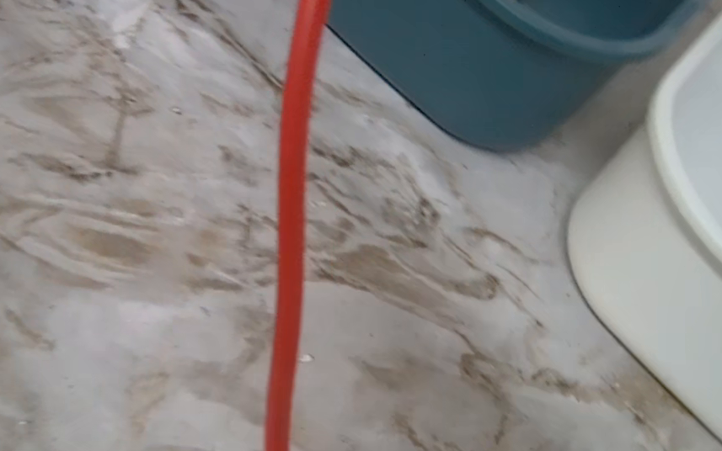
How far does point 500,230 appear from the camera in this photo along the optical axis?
0.24 m

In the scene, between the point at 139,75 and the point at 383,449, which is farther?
the point at 139,75

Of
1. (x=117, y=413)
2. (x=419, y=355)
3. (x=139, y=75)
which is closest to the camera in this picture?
(x=117, y=413)

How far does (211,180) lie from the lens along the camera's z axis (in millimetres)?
205

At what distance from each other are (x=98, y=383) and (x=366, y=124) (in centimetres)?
14.5

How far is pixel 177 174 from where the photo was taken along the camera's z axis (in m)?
0.20

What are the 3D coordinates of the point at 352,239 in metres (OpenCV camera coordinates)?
(-0.005, 0.006, 0.213)

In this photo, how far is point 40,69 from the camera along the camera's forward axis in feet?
0.67

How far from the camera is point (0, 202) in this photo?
0.570ft

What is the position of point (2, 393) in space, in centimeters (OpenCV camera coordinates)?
(-10.1, 4.4, 14.5)

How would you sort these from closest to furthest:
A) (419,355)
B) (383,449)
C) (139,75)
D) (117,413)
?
(117,413), (383,449), (419,355), (139,75)

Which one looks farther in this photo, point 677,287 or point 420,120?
point 420,120

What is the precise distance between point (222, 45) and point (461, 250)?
12.6 centimetres

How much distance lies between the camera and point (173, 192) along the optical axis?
0.20m

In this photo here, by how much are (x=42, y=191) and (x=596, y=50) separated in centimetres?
18.6

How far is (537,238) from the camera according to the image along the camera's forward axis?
0.805 feet

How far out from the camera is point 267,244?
20.0cm

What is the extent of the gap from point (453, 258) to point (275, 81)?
0.10 meters

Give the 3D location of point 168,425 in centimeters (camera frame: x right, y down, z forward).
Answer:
(-5.7, 5.5, 15.7)

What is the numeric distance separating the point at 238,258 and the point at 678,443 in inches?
6.77

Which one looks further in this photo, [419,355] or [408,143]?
[408,143]

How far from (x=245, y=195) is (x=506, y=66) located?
0.334 ft

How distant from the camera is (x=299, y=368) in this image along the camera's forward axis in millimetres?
181
